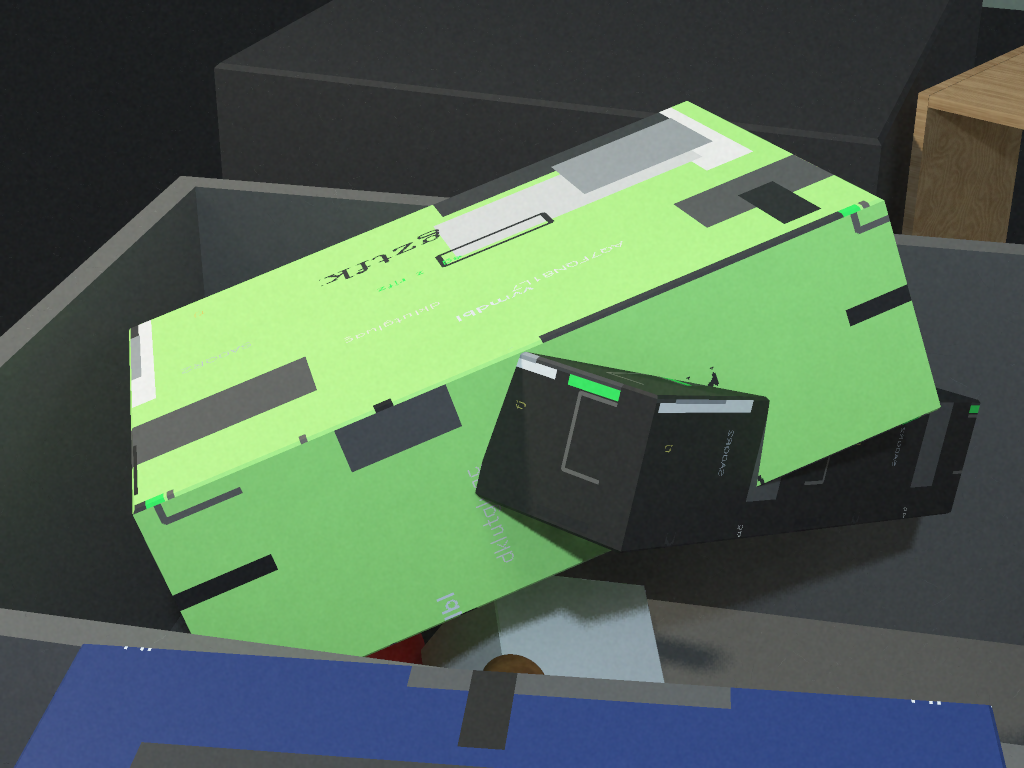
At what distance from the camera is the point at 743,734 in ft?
0.913

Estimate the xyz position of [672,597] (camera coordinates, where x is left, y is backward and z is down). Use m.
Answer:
(-0.067, -0.698, 0.089)

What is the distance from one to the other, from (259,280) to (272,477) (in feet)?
0.495

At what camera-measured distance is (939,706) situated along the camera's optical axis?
28.5cm

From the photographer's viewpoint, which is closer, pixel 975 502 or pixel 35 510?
pixel 35 510

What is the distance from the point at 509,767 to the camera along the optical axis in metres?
0.271

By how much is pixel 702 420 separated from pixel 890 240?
70mm

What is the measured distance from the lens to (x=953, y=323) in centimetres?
61.8

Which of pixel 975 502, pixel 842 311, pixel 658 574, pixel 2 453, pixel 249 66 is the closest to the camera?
pixel 842 311

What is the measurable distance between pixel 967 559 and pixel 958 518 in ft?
0.062

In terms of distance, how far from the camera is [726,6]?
1612mm

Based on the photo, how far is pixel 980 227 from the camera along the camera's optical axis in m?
1.472

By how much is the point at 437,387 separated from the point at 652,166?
13.6 cm

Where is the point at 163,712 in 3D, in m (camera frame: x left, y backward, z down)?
(0.059, -0.283, 0.055)

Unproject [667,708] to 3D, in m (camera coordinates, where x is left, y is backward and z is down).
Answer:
(-0.026, -0.284, 0.055)

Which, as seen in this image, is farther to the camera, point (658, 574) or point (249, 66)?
point (249, 66)

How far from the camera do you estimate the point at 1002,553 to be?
25.86 inches

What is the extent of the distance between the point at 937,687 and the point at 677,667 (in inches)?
3.94

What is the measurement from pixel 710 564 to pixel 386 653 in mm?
165

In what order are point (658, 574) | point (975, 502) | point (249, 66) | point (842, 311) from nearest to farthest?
point (842, 311) < point (975, 502) < point (658, 574) < point (249, 66)

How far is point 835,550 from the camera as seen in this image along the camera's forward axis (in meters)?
0.672

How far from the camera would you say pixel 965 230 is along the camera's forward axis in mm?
1450

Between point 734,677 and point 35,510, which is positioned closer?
point 35,510
